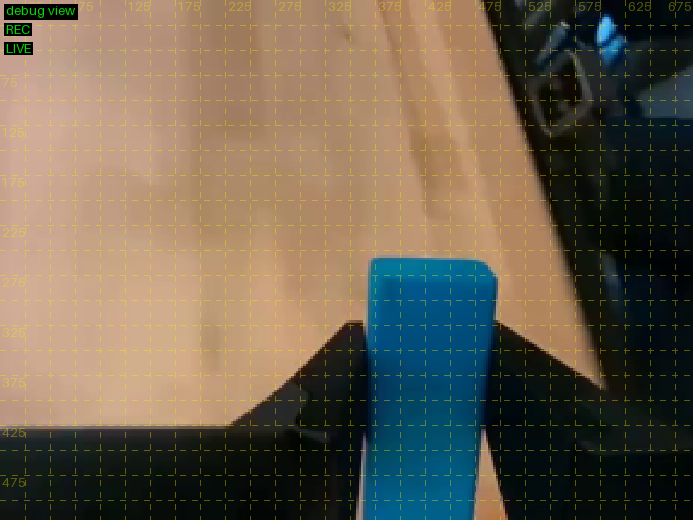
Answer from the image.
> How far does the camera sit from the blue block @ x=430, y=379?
Depth: 3.4 in.
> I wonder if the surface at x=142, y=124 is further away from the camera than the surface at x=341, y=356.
yes
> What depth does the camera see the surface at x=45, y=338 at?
8.9 in from the camera.
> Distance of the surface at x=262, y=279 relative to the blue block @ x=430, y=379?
Roughly 7.2 in in a straight line.
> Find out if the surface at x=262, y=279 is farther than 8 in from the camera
yes
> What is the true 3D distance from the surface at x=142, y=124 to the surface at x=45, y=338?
Roughly 5.1 in in a straight line.
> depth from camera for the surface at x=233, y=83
About 11.7 in.
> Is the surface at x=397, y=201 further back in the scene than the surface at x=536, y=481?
yes
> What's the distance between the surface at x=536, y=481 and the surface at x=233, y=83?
Estimated: 11.3 in.
